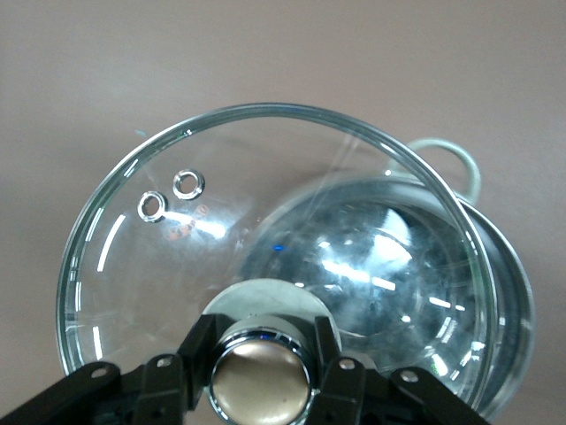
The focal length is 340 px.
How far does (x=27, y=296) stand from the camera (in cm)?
43.6

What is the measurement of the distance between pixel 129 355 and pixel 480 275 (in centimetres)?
22.0

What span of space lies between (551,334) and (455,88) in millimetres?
299

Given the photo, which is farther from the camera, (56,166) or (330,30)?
(56,166)

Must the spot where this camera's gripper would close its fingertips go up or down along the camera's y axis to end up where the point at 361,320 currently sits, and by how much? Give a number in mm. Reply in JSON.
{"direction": "down", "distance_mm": 24}

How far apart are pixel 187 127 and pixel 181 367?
0.122 m

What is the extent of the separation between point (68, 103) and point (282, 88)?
0.254m

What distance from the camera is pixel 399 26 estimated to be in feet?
1.188

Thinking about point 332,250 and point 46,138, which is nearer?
point 332,250

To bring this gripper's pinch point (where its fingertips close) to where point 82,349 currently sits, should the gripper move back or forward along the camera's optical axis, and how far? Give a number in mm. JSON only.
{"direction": "forward", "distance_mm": 36}

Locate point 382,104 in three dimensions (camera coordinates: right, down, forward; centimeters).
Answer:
(10.6, -12.2, 37.3)

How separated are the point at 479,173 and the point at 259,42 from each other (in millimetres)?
282

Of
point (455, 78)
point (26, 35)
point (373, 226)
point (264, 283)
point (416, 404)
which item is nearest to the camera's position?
point (416, 404)

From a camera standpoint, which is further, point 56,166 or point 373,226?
point 56,166

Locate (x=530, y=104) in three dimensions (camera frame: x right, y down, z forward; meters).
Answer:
(0.260, -0.120, 0.362)

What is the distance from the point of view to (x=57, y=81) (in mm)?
399

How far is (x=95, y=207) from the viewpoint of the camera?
0.187 m

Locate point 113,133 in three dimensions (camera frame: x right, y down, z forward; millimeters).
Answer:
(-203, -98, 401)

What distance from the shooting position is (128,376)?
4.48 inches

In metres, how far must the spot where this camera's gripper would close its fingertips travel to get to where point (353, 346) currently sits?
0.133

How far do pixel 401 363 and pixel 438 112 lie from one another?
0.266 meters

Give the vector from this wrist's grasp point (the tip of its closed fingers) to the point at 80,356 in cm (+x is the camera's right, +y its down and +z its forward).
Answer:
(-10.9, 1.9, 3.4)

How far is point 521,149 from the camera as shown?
36.8 cm

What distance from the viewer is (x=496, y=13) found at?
13.93 inches

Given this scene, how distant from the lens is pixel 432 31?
36.0cm

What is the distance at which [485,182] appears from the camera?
0.375m

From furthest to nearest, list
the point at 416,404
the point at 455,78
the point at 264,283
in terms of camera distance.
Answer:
the point at 455,78 > the point at 264,283 > the point at 416,404
